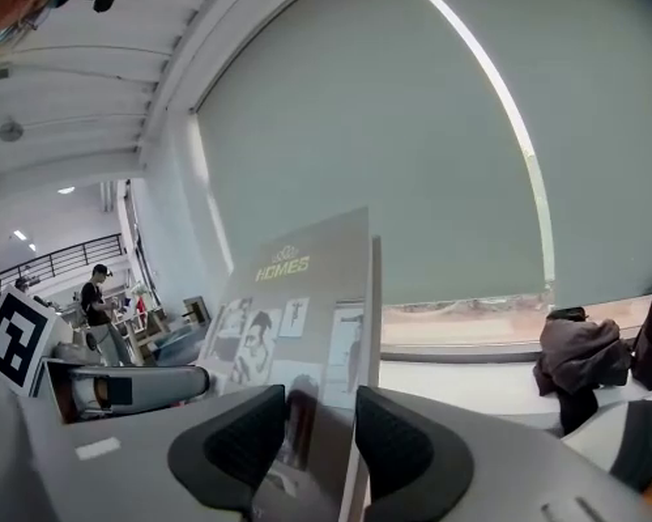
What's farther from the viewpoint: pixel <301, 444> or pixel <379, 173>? Pixel <379, 173>.
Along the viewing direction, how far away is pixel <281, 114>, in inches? I'd estimate 35.8 inches.
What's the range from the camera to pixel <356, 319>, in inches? That's 4.5 inches.
